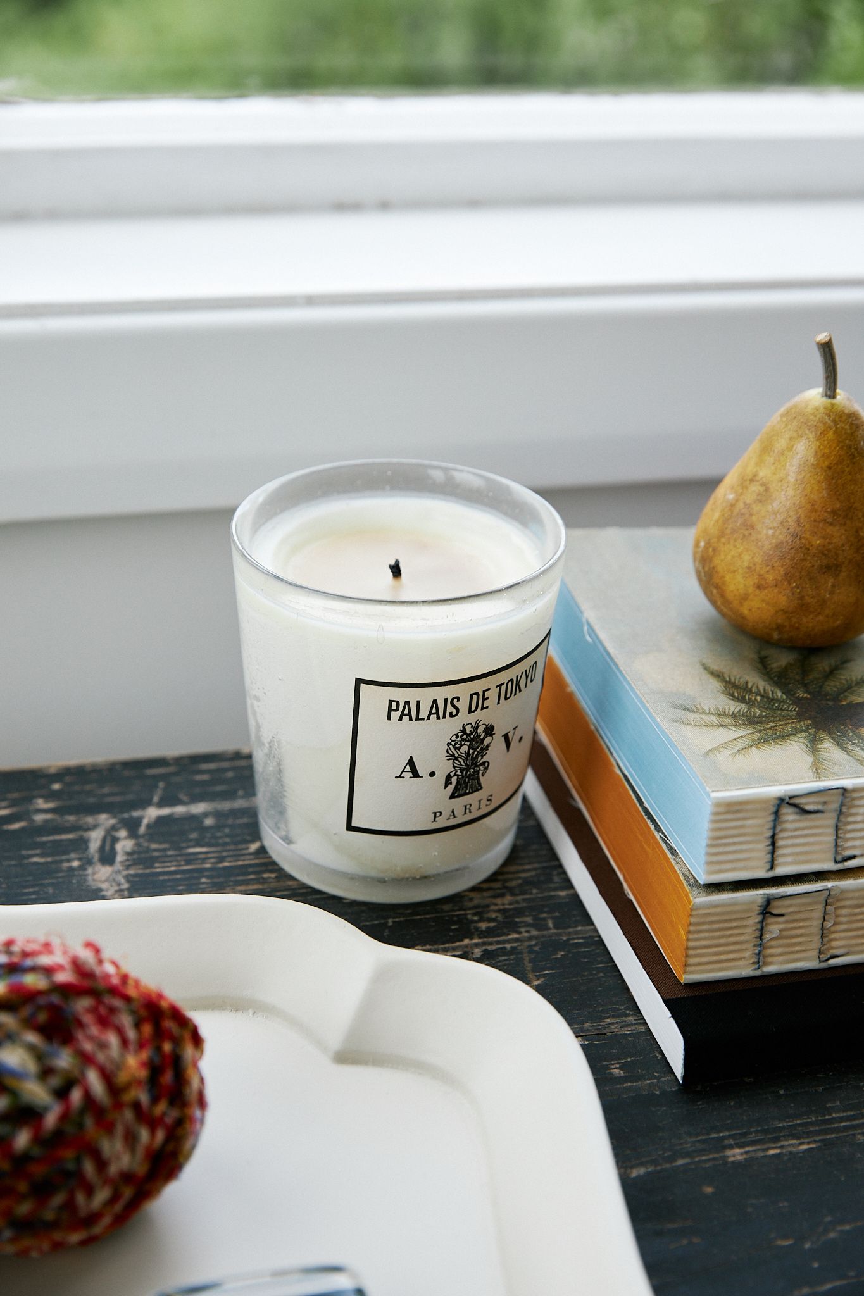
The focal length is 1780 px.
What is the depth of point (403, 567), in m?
0.45
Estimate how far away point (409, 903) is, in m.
0.46
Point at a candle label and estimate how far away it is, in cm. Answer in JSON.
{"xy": [442, 747], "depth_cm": 43.2}
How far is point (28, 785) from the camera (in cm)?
51.1
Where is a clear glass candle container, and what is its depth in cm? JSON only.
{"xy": [392, 670], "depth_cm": 41.7}
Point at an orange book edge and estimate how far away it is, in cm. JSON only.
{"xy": [616, 818], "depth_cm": 45.3}
